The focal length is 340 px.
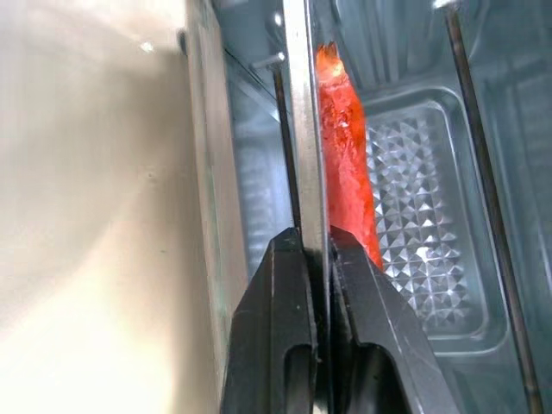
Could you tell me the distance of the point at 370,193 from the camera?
11.3 cm

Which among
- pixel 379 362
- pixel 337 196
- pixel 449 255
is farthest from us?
pixel 449 255

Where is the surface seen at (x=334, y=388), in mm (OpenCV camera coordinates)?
(12, 34, 64)

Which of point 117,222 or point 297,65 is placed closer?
point 297,65

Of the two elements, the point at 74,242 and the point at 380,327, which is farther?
the point at 74,242

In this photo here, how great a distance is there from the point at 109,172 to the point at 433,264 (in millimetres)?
199

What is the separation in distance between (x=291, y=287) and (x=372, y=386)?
0.071ft

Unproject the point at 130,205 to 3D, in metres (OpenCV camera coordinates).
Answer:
(-0.072, -0.001, 0.174)

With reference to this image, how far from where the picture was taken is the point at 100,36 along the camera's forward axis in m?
0.184

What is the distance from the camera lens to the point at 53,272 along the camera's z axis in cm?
13.5

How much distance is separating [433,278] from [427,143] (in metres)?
0.088

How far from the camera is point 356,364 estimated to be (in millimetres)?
58

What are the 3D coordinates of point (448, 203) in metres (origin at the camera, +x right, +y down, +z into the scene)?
(0.113, -0.002, 0.217)

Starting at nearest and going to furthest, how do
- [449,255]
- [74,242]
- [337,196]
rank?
1. [337,196]
2. [74,242]
3. [449,255]

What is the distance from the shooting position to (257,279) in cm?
7.0

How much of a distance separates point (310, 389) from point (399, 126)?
21.3 cm

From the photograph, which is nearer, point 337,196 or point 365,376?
point 365,376

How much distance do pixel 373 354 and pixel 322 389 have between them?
0.050 ft

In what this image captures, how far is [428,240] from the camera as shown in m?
0.219

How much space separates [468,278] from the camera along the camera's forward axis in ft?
0.694

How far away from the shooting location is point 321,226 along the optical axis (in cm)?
6.8

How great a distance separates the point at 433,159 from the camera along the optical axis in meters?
0.223
